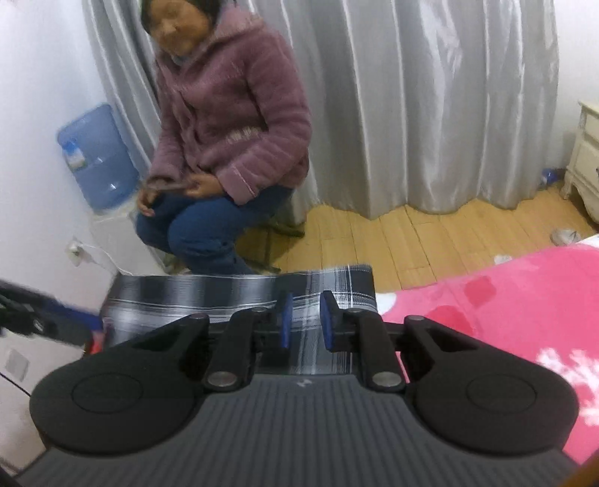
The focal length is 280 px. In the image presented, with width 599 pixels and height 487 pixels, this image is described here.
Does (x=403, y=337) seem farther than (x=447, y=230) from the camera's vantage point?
No

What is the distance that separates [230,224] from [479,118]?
1.036 meters

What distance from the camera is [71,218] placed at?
776mm

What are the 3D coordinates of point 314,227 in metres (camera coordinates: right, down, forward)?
(0.045, -0.034, 1.161)

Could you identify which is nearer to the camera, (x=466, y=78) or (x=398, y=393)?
(x=398, y=393)

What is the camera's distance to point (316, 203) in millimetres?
1263

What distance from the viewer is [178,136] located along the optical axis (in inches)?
29.70

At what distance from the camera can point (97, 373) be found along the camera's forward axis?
48mm

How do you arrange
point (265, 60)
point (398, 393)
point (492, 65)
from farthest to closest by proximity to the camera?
point (492, 65) → point (265, 60) → point (398, 393)

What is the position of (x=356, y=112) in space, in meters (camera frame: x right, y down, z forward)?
(0.188, -0.440, 0.921)

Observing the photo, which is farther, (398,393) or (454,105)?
(454,105)

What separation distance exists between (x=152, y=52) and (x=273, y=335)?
1.082 meters

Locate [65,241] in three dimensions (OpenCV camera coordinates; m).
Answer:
(-0.854, 0.019, 0.739)

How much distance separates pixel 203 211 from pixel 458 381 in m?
0.648

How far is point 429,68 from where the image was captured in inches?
31.02

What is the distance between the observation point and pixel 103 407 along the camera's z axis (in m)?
0.039

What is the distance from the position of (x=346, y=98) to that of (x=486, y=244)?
2.512 ft

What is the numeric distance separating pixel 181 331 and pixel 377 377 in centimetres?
5.7

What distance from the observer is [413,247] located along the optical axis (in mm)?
998

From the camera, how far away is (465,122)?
923 millimetres

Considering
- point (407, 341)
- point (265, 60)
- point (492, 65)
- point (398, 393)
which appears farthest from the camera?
point (492, 65)

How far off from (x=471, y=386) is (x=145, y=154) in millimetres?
1176

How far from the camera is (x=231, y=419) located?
4.4 centimetres
